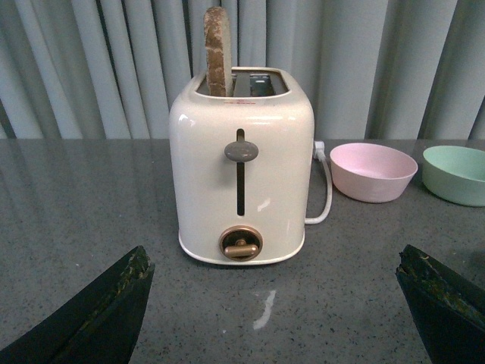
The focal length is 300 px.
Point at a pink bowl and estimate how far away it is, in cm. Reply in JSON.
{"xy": [356, 174], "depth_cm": 39.1}
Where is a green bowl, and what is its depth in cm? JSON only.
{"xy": [460, 189], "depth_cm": 39.4}
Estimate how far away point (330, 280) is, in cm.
29.1
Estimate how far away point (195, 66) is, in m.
0.552
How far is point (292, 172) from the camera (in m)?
0.250
